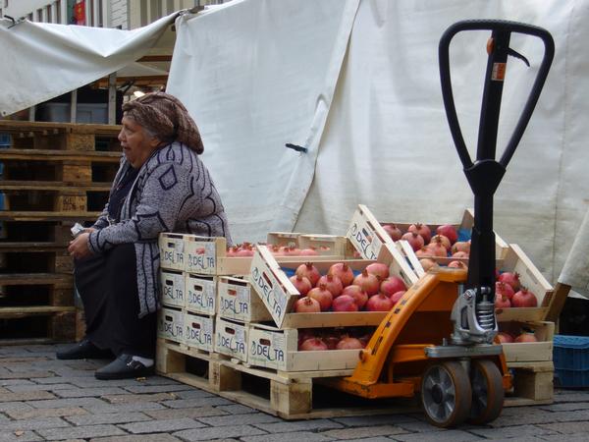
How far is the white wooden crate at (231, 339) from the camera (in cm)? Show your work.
Edges: (217, 317), (246, 362)
True size ≈ 27.5 cm
Size in the image = √((246 − 217)² + (362 − 317)²) = 54 px
Focal length ≈ 1060 px
Distance from the camera = focal length × true size ÷ size in the image = 1060 × 27.5 ÷ 54 = 539.8 cm
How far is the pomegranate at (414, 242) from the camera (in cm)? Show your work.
Edges: (405, 232), (422, 247)
True size ≈ 13.1 cm
Size in the image = √((422 − 405)² + (247 − 232)²) = 23 px
Distance from the camera = focal length × true size ÷ size in the image = 1060 × 13.1 ÷ 23 = 603.7 cm
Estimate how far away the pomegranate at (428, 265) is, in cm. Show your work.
Edges: (420, 264), (438, 265)
True size ≈ 9.2 cm
Size in the image = √((438 − 420)² + (265 − 264)²) = 18 px
Distance from the camera = focal length × true size ÷ size in the image = 1060 × 9.2 ÷ 18 = 541.8 cm
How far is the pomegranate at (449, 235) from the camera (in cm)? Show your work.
Edges: (436, 233), (457, 233)
True size ≈ 12.7 cm
Size in the image = 457 − 436 = 21 px
Distance from the camera = focal length × true size ÷ size in the image = 1060 × 12.7 ÷ 21 = 641.0 cm
